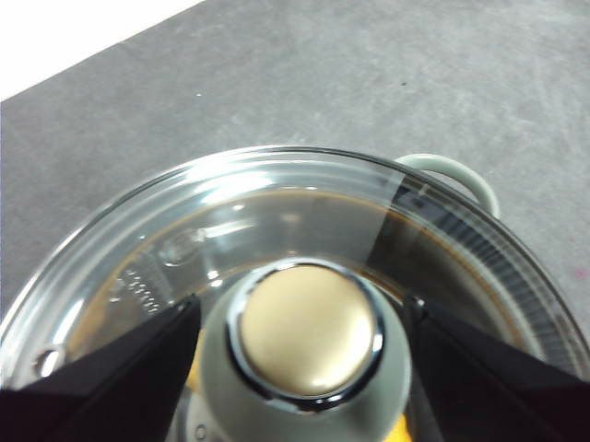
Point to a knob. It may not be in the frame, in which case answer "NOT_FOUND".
(306, 343)
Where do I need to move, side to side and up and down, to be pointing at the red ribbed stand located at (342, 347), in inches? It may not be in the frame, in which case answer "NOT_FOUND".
NOT_FOUND
